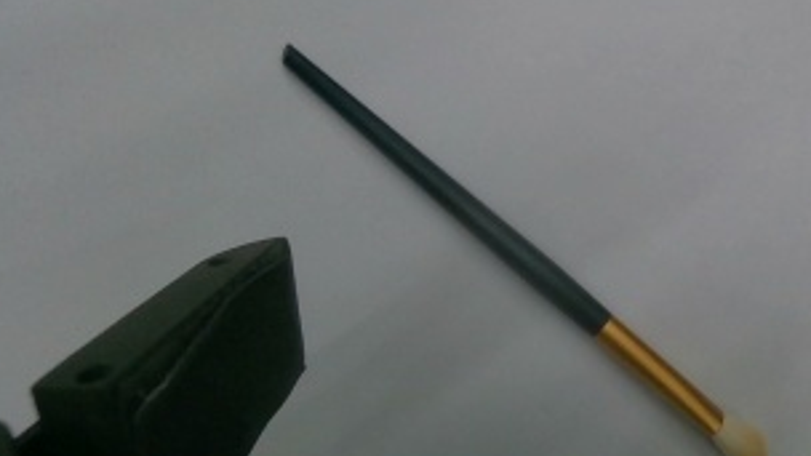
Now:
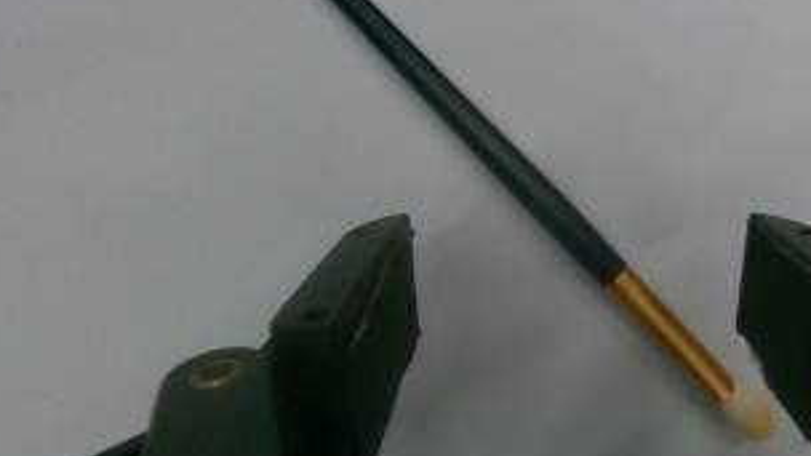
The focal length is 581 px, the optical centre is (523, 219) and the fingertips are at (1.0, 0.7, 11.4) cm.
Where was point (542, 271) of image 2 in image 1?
[526, 322]
